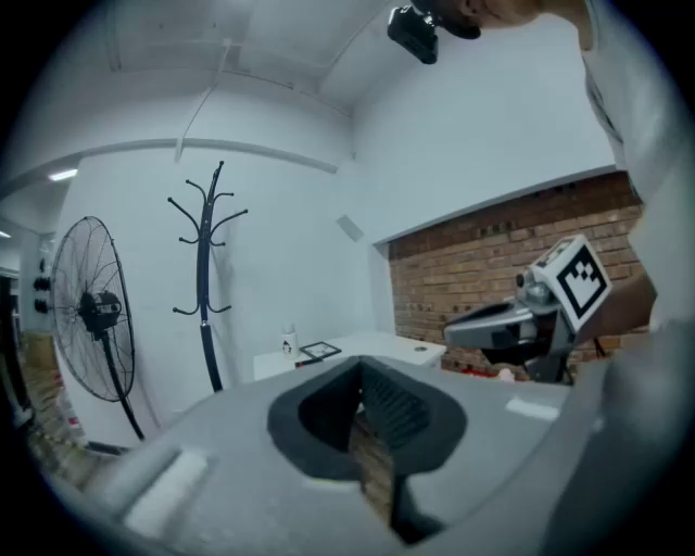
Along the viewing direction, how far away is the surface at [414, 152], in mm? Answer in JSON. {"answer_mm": 870}
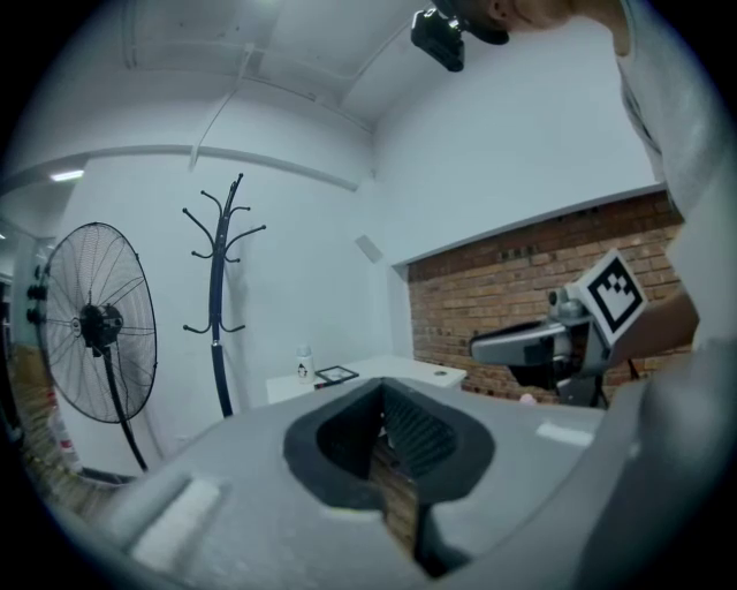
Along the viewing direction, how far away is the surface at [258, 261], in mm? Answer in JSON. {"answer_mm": 877}
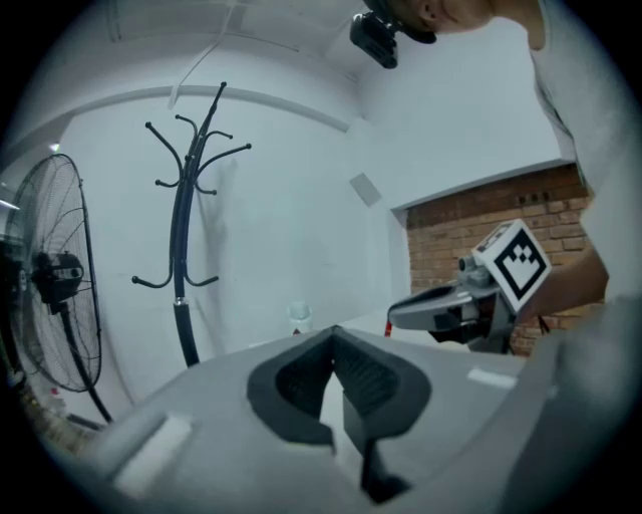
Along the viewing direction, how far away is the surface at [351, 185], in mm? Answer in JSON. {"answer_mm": 973}
